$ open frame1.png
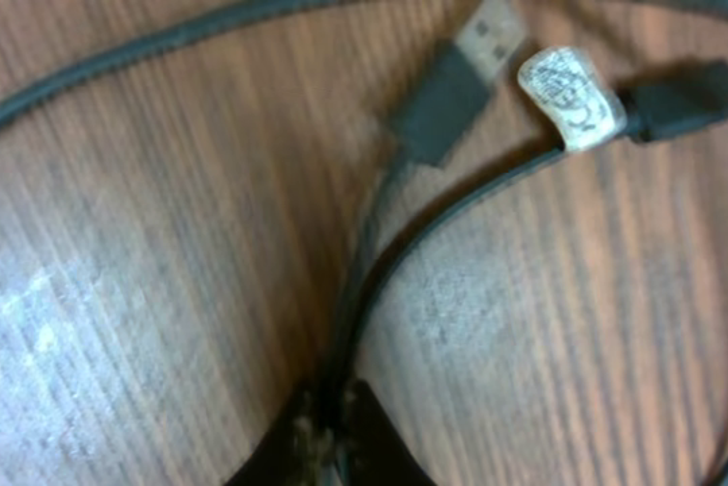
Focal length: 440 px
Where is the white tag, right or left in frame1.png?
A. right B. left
A

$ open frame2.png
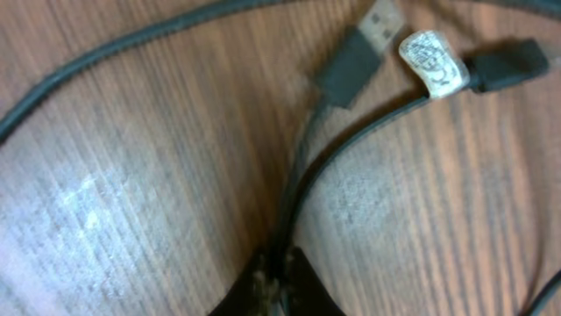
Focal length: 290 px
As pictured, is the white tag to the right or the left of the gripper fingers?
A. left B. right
B

